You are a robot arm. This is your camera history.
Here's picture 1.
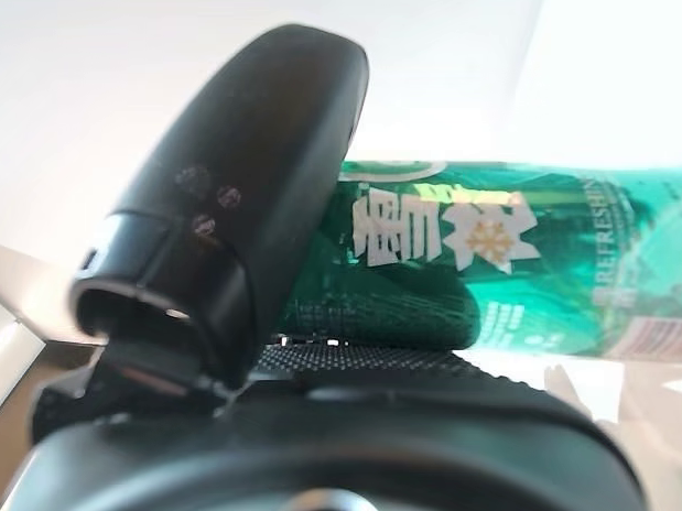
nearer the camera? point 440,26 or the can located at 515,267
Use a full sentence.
Between point 440,26 and the can located at 515,267, the one that comes first in depth is the can located at 515,267.

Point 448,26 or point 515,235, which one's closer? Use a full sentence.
In the comparison between point 515,235 and point 448,26, the closer to the camera is point 515,235.

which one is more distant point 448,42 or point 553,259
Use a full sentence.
Of point 448,42 and point 553,259, the more remote from the camera is point 448,42.

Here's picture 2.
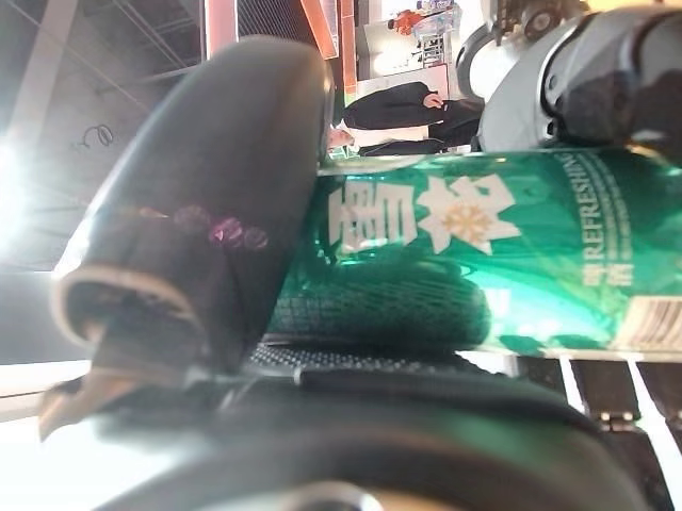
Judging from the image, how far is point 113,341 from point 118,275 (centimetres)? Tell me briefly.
The estimated distance from point 118,275 to point 113,341 is 1.1 cm.

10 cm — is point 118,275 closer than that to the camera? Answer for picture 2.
yes

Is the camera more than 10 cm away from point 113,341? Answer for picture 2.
no

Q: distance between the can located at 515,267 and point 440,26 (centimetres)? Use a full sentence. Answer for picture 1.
The distance separating the can located at 515,267 and point 440,26 is roughly 22.6 cm.

